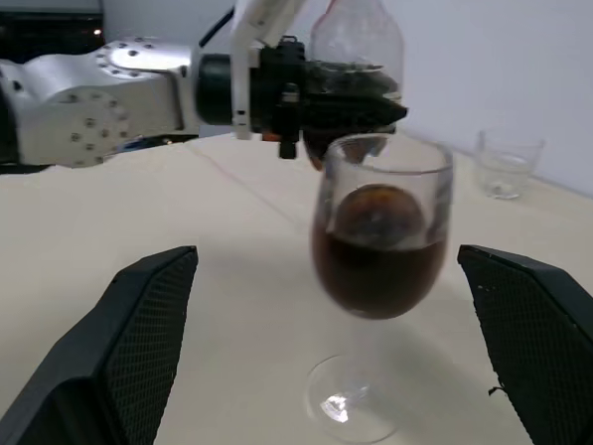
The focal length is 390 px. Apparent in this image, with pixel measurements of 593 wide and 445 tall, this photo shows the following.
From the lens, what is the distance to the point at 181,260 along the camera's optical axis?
9.0cm

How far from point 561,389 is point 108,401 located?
7.4 centimetres

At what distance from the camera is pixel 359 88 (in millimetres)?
248

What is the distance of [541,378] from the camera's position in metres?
0.072

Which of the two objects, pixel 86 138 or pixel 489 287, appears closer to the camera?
pixel 489 287

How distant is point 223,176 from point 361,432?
0.450 meters

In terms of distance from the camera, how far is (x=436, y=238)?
0.187 m

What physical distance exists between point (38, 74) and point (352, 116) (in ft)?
0.647

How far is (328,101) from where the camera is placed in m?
0.254

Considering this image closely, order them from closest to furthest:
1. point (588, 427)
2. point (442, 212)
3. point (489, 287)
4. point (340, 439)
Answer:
point (588, 427) → point (489, 287) → point (442, 212) → point (340, 439)

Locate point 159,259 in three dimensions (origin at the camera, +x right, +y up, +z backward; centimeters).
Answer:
(-2.9, -0.8, -8.5)

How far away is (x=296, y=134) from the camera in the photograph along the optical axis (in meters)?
0.271

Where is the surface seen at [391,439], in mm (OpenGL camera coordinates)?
(63, -143, -260)

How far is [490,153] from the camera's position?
1.947ft

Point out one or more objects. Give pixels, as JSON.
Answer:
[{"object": "dark drink", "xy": [376, 271]}]

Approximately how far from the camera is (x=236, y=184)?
602mm

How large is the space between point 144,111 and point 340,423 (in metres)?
0.250

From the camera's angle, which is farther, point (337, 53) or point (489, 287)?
point (337, 53)
